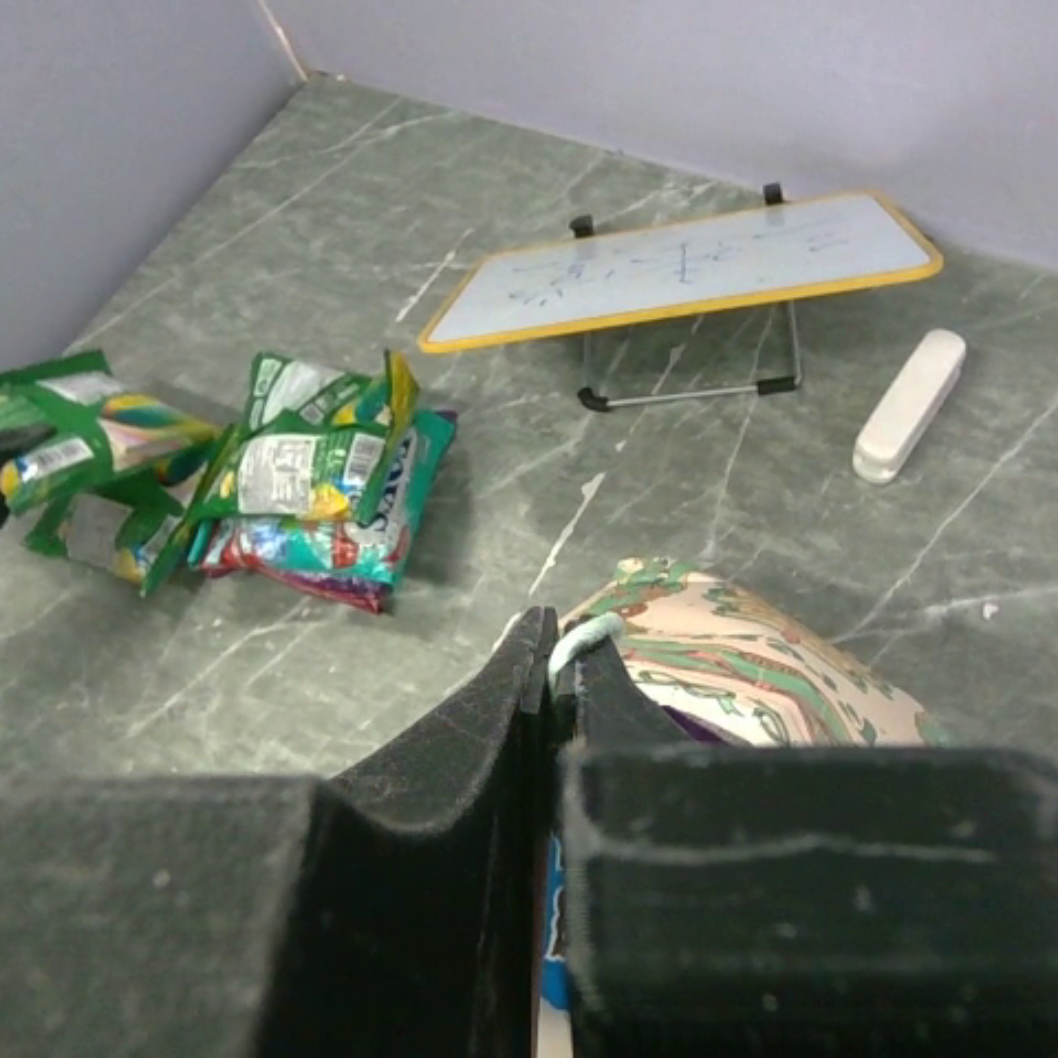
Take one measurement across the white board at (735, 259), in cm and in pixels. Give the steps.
Physical size ≈ 29.6 cm
Endpoints: (447, 304), (915, 231)
Size in pixels = √((915 - 447)² + (304 - 231)²) = 474 px
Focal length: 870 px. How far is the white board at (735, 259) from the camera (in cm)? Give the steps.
Distance = focal length · physical size / size in pixels = 870 · 29.6 / 474 = 54.3 cm
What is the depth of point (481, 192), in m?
0.741
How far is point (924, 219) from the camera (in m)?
0.633
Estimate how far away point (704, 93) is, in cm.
64.6
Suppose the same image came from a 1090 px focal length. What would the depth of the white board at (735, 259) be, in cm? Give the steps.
Distance = focal length · physical size / size in pixels = 1090 · 29.6 / 474 = 68.1 cm
